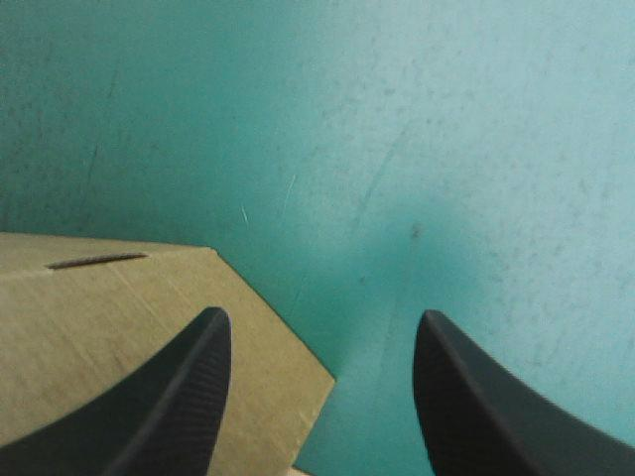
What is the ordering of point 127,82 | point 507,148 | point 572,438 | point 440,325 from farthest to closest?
point 127,82, point 507,148, point 440,325, point 572,438

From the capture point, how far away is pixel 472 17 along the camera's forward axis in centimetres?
24.9

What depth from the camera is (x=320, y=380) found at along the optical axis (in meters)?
0.252

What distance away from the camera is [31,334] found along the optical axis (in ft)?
0.470

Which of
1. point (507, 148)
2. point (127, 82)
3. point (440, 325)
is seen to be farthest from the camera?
point (127, 82)

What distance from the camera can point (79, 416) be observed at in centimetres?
7.4

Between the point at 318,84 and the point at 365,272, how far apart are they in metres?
0.104

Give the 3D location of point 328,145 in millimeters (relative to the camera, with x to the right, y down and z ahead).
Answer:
(7, -38, 265)

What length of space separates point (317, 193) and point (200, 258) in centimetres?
7.1

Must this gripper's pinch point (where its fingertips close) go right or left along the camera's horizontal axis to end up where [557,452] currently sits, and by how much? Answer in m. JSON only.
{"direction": "right", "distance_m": 0.030}

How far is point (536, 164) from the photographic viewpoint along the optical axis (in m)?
0.243

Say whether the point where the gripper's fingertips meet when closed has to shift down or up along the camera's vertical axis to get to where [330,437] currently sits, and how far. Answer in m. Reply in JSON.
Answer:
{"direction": "down", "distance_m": 0.088}

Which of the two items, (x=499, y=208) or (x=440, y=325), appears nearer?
(x=440, y=325)

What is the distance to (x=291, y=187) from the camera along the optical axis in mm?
269

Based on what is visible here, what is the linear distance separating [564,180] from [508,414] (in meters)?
0.194

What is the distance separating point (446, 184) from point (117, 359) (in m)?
0.172

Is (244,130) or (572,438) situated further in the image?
(244,130)

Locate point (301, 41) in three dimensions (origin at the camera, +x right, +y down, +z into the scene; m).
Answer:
(-0.008, -0.094, 0.267)

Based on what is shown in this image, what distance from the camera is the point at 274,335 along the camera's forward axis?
25.2 cm

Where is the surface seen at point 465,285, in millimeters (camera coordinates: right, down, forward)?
(76, 36, 250)

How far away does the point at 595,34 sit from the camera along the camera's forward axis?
0.237 m

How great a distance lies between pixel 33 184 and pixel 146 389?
26.7 cm

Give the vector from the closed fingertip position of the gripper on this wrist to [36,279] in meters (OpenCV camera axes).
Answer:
(-0.092, -0.011, 0.038)

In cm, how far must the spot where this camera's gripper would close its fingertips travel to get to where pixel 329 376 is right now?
15.1

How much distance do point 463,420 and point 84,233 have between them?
0.266 m

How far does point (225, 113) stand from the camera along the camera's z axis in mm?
277

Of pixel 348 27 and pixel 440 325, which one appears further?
pixel 348 27
